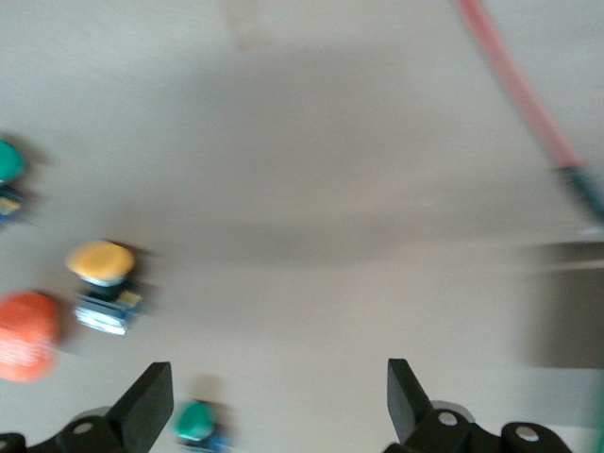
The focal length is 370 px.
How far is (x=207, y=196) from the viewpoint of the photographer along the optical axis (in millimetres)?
265

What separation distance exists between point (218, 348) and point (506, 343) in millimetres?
248

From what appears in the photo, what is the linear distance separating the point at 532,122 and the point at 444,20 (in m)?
0.07

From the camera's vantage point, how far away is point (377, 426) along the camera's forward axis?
0.36 meters

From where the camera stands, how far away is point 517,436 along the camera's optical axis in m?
0.10

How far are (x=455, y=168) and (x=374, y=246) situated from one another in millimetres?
75

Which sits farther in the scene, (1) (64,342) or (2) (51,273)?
(1) (64,342)

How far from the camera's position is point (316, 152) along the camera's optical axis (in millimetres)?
234

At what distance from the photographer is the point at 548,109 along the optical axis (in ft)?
0.65

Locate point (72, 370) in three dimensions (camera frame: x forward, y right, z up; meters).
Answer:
(0.412, -0.264, -0.159)

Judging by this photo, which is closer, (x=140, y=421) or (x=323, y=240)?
(x=140, y=421)

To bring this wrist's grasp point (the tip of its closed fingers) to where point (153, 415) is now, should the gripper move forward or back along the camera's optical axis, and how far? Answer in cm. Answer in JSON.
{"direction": "back", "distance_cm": 3.3}

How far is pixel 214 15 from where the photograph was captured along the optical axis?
20.5 centimetres

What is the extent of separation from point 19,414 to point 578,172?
667 mm

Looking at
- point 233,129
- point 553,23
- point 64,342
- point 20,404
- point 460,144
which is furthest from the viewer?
point 20,404

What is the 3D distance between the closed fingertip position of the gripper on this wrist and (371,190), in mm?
128

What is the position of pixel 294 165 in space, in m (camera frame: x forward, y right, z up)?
(0.241, -0.007, 0.043)

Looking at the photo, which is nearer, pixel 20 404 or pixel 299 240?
pixel 299 240

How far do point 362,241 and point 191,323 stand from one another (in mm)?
182

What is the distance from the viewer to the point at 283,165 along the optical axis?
242mm

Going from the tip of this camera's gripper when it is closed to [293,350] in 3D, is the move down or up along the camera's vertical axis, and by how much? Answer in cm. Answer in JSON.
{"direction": "down", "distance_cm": 4.5}

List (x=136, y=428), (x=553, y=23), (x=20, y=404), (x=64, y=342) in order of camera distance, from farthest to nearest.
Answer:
(x=20, y=404) → (x=64, y=342) → (x=553, y=23) → (x=136, y=428)

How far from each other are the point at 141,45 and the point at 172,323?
233 millimetres

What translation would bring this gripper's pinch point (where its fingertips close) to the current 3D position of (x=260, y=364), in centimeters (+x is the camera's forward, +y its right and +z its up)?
(18.1, -3.2, -6.5)

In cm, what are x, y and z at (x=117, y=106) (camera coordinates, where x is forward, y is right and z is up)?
(24.3, -12.6, 8.3)

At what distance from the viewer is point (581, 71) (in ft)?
0.61

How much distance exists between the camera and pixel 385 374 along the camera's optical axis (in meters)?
0.32
